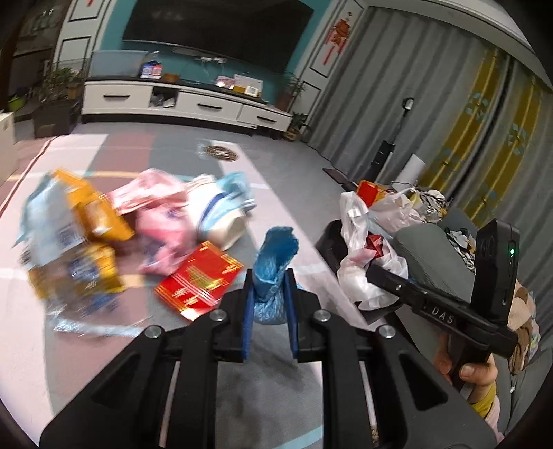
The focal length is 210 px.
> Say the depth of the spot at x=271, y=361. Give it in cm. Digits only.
18.3
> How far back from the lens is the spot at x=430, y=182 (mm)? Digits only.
1467
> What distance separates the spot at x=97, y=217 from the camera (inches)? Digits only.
6.2
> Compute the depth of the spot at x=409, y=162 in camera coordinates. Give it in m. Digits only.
1.461
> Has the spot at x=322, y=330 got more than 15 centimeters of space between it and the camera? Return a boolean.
false
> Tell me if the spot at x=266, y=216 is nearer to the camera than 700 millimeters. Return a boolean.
true
